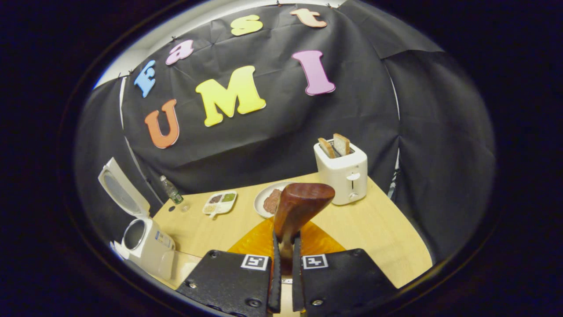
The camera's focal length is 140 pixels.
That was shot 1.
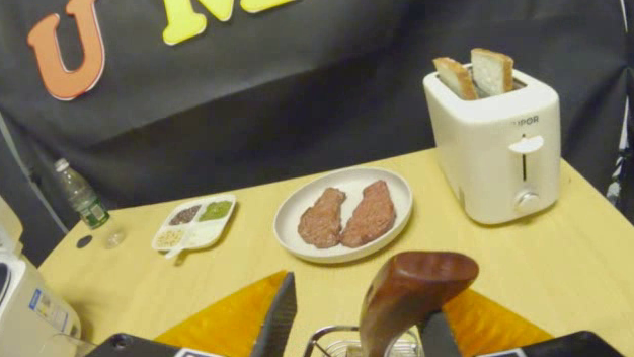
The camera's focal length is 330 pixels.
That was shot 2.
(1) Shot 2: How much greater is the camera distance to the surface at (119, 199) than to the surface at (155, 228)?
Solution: The surface at (119, 199) sits 21.9 cm further back.
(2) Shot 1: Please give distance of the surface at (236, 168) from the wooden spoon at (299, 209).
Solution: My estimate is 72.6 cm.
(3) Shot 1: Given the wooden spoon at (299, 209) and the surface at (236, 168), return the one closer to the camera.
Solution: The wooden spoon at (299, 209) is closer.
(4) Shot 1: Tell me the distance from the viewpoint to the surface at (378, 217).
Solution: The depth is 28.8 cm.
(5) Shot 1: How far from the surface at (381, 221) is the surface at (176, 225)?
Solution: Roughly 77.1 cm in a straight line.
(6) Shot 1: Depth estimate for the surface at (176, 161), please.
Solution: It's roughly 69.9 cm from the lens.
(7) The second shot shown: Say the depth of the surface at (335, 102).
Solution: Its depth is about 66.6 cm.
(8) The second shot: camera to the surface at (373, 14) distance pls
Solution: 56.5 cm from the camera.
